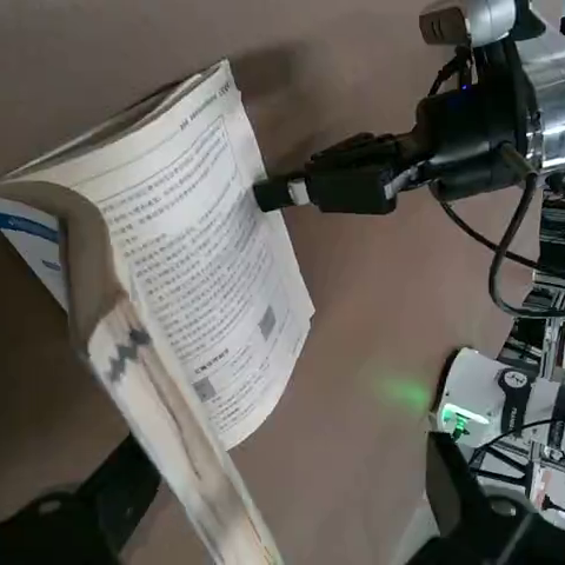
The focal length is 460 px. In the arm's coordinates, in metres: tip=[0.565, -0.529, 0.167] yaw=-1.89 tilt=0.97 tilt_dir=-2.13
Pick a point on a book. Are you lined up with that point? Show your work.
Book: at (138, 223)
Where the gripper would land, going straight down: (59, 326)
Offset right in the image ≈ 0.038 m
Offset up in the image ≈ 0.054 m
Image right, in the arm's axes = (cos(yaw), sin(yaw)) = (cos(-1.89), sin(-1.89)) = (-0.314, -0.949)
Image up, in the arm's axes = (-sin(yaw), cos(yaw)) = (0.949, -0.314)
Move = offset right × image right + offset up × image up = 0.038 × (-0.314, -0.949) + 0.054 × (0.949, -0.314) = (0.039, -0.053) m
Goal = tip + move = (0.565, -0.529) + (0.039, -0.053) = (0.604, -0.582) m
Length of the move = √(0.039² + (-0.053)²) = 0.066 m
Lined up (within 0.02 m)? 0.066 ≥ 0.02, so no
